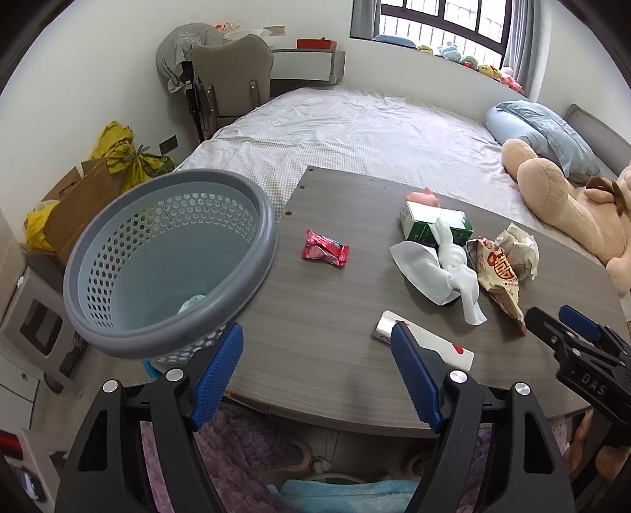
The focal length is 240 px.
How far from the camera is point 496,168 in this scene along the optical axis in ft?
2.221

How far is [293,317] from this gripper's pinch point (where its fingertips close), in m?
0.066

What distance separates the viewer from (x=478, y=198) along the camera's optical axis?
0.508 meters

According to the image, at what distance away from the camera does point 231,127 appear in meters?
0.702

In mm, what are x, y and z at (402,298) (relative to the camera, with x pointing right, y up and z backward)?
(78, -26, -209)

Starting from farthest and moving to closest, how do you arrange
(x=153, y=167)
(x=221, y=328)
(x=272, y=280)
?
(x=153, y=167), (x=272, y=280), (x=221, y=328)

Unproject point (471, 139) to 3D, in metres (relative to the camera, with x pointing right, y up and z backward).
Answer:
(0.738, 0.620, -0.864)

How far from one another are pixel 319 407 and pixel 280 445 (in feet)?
1.411

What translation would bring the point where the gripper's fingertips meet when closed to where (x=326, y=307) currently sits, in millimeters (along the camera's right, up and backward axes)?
(9, 3, -71)

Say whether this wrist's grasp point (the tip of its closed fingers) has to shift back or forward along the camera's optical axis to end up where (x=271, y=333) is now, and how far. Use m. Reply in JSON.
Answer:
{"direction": "forward", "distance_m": 0.054}

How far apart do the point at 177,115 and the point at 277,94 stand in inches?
27.68

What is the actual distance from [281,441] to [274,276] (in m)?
0.463

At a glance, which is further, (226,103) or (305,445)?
(226,103)

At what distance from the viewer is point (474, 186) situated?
0.547m

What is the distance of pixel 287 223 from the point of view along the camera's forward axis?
0.862ft

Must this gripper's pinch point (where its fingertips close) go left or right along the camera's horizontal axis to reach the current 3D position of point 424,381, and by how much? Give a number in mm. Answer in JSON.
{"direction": "right", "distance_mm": 38}

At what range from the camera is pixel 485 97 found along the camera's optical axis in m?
1.062

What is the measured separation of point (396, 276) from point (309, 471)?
60.7 centimetres

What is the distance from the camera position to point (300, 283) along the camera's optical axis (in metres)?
0.215

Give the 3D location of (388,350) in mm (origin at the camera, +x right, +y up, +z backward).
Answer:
(56, -64, -178)

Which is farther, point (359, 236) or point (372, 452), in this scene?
point (372, 452)

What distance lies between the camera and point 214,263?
0.398 metres

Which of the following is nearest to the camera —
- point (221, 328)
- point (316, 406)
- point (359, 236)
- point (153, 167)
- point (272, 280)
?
point (316, 406)

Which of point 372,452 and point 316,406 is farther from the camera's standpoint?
point 372,452

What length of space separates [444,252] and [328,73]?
52.51 inches

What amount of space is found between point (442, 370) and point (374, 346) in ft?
0.350

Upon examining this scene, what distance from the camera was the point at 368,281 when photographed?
0.719ft
